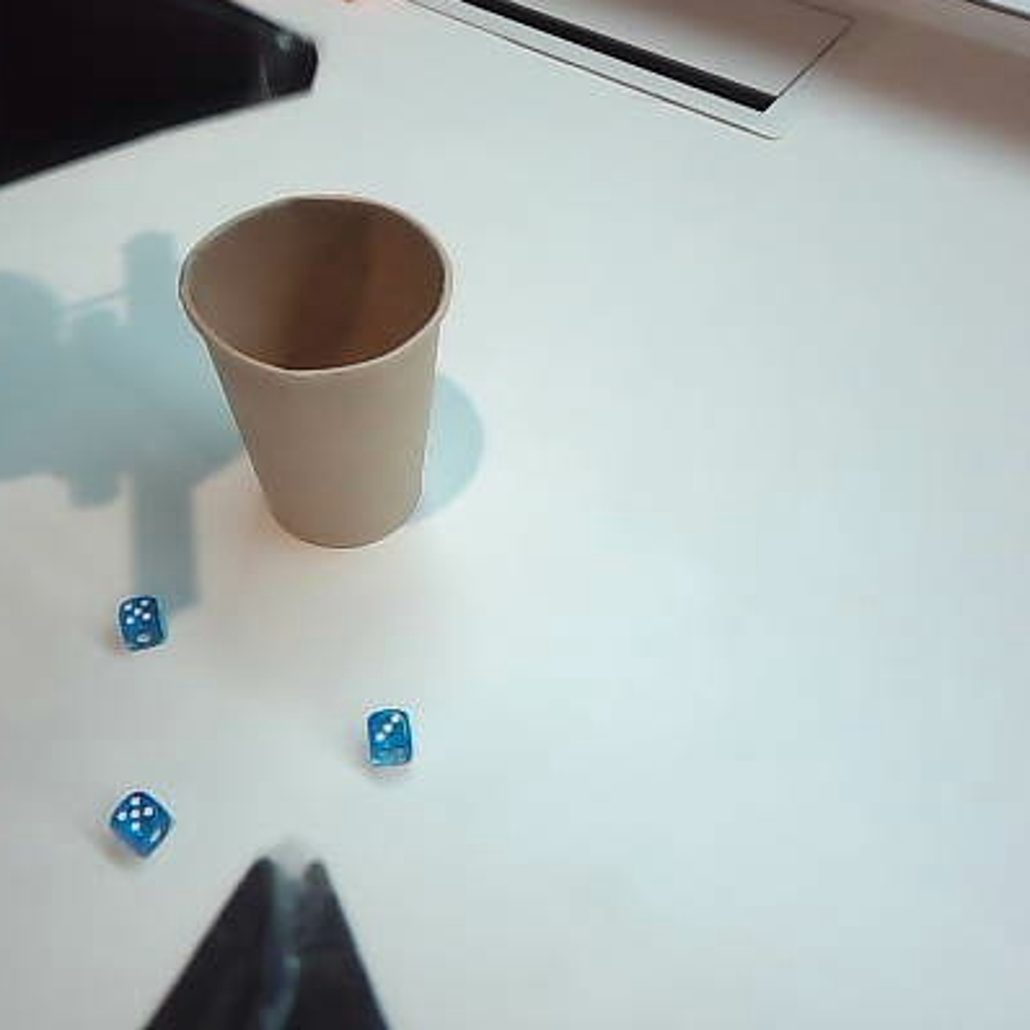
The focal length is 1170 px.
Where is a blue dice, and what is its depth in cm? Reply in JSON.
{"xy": [138, 821], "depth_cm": 31.0}
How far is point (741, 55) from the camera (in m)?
0.552
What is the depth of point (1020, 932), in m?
0.292
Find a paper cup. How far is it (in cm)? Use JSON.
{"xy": [317, 293], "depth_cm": 37.2}
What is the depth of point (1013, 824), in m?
0.310
